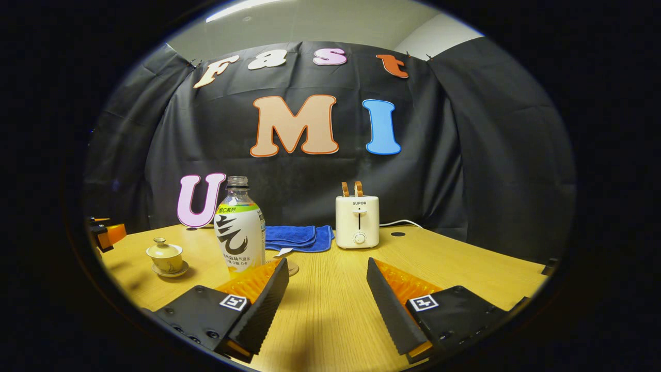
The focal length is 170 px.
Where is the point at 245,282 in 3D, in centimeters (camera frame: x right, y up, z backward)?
(-7.1, -8.6, -10.0)

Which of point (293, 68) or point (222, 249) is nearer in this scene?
point (222, 249)

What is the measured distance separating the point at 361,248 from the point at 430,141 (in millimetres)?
909

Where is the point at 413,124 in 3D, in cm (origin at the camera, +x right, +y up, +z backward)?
(55.0, 50.2, -92.1)

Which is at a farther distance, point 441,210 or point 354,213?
point 441,210

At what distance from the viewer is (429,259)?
41.7 cm

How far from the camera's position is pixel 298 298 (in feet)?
0.855

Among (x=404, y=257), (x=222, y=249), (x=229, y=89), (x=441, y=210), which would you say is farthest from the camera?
(x=441, y=210)

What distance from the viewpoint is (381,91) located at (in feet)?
2.891

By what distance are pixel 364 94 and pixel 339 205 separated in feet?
2.716

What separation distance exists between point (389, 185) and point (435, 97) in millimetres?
887

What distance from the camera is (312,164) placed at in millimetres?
855

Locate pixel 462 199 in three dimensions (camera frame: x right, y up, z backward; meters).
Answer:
(0.948, -0.080, -0.907)

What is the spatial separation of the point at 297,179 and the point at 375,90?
2.734 ft

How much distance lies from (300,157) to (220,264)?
680 mm

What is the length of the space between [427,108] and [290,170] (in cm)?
104.5

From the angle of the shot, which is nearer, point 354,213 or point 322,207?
point 354,213

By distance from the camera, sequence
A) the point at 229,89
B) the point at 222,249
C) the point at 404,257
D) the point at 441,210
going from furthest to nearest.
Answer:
the point at 441,210 > the point at 229,89 > the point at 404,257 > the point at 222,249

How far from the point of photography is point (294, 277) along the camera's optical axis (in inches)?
14.05

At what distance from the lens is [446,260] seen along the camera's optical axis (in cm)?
38.1

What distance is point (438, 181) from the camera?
0.938m

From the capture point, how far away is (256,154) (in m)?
0.800

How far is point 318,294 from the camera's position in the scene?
0.278m
